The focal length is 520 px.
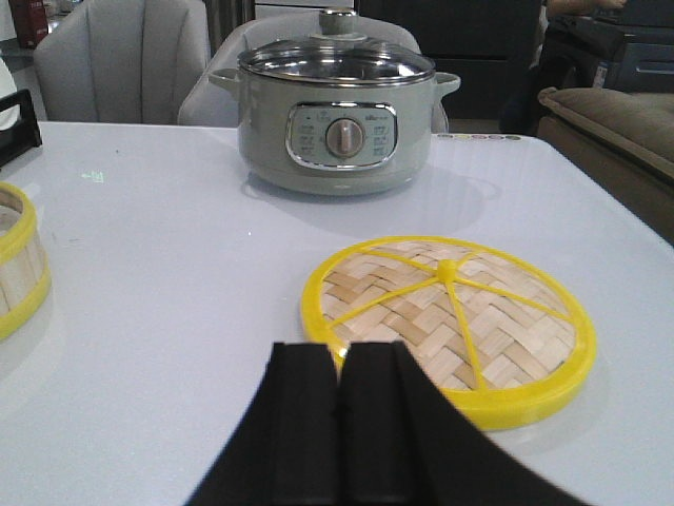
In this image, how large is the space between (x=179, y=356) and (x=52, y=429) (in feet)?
0.290

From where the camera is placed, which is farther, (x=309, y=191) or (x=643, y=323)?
(x=309, y=191)

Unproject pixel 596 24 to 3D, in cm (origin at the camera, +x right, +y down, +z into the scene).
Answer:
(91.0, -74.7, 181.1)

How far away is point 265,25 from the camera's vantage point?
99.5 cm

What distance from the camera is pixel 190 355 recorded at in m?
0.373

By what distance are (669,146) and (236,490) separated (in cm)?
132.5

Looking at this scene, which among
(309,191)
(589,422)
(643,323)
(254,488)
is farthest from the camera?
(309,191)

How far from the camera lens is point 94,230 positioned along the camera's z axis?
0.533 metres

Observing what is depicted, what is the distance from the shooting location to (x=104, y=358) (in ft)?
1.202

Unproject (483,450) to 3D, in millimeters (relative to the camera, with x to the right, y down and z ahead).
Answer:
(22, 30, 76)

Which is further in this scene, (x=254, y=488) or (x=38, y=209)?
(x=38, y=209)

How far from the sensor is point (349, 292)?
403mm

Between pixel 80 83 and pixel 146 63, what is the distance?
188mm

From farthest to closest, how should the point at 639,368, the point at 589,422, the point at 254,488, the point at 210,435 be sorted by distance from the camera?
1. the point at 639,368
2. the point at 589,422
3. the point at 210,435
4. the point at 254,488

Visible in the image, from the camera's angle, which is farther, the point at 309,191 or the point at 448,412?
the point at 309,191

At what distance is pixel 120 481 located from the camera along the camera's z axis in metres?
0.283

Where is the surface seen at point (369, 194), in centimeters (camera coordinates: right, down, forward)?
(4.4, -5.7, 64.1)

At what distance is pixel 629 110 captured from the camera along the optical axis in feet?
4.318

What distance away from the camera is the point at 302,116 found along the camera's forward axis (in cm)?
54.9

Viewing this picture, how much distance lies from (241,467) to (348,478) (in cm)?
1.6

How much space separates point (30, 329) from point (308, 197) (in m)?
0.329

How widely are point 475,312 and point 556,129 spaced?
4.591ft

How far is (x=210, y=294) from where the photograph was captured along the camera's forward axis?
440mm
